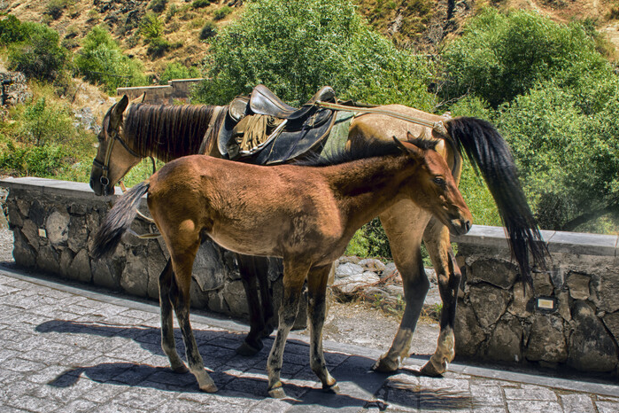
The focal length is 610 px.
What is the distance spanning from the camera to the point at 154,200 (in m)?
4.68

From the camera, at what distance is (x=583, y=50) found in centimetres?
3180

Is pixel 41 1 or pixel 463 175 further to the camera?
pixel 41 1

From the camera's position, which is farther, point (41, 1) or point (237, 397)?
point (41, 1)

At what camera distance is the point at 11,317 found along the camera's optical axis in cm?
621

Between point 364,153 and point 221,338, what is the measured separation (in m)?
2.58

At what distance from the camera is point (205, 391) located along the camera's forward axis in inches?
187

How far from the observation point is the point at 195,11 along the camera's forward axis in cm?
6924

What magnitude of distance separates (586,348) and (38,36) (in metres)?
38.8

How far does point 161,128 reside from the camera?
5987 millimetres

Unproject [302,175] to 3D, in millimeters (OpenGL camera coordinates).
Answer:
(-56, 242, -4677)

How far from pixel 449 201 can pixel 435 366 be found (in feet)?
5.46

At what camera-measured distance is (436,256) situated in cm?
528

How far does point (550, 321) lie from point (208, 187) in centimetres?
308

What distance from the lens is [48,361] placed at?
17.0ft

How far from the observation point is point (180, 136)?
6023 millimetres

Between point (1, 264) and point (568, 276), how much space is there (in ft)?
23.7

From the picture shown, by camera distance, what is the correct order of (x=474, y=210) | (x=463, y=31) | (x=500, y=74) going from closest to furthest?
(x=474, y=210) < (x=500, y=74) < (x=463, y=31)

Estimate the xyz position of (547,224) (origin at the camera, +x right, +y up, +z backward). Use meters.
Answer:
(6.37, -0.49, -16.45)

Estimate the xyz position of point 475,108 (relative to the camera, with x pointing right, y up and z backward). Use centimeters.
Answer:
(741, 438, -2755)

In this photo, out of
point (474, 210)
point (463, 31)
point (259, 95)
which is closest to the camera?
point (259, 95)

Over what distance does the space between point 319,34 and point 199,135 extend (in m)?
17.6
